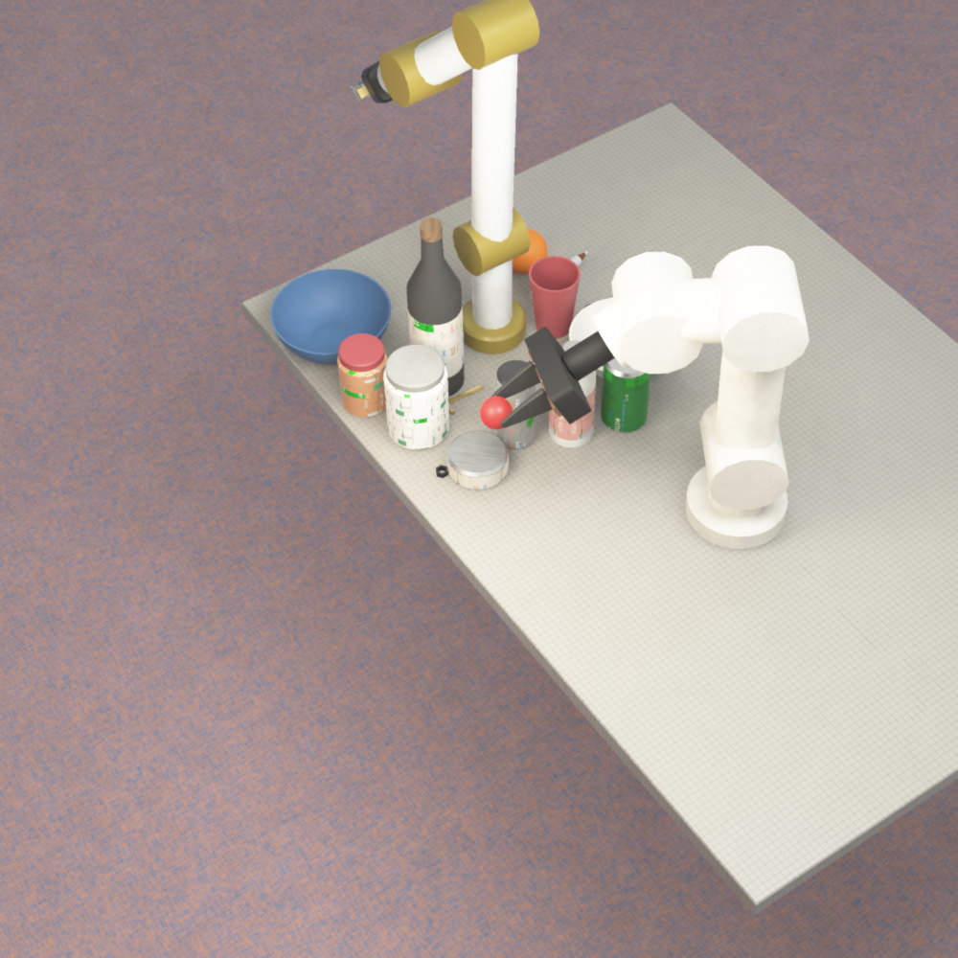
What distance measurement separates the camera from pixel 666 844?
2.98 meters

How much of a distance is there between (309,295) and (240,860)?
915mm

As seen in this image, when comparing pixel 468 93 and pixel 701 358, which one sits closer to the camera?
pixel 701 358

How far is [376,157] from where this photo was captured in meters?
4.06

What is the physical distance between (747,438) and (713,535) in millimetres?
180

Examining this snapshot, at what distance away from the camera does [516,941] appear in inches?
113.05

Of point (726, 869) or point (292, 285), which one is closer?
point (726, 869)

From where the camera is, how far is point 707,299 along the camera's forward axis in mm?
2234

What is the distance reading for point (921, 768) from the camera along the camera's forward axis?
2.27 meters

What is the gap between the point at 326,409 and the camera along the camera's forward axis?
8.843 feet

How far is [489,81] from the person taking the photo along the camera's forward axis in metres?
2.36

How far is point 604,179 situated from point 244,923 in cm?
130.8

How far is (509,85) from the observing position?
7.778ft

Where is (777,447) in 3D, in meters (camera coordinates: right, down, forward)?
(0.386, -0.040, 2.399)

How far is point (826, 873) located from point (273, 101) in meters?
2.19

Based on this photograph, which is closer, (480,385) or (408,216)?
(480,385)

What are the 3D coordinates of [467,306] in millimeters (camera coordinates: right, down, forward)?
(-16, -256, 2748)

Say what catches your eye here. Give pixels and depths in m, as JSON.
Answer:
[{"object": "hex key", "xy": [463, 396], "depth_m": 2.671}]
